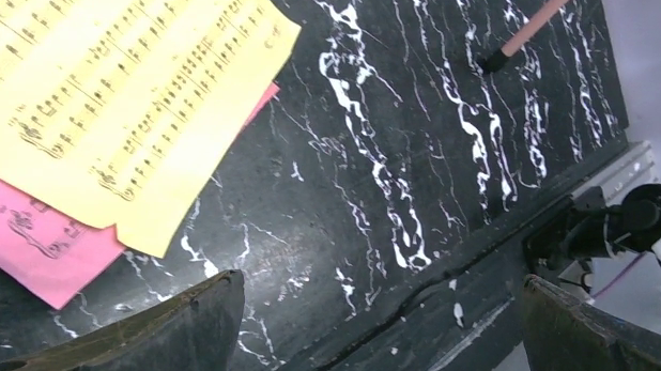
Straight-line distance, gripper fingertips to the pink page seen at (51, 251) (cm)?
~20 centimeters.

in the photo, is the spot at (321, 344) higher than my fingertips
No.

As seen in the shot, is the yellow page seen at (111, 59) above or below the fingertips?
Above.

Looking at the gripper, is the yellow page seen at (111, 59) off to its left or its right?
Left.

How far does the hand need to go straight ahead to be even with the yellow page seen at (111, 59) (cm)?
~16 centimeters.

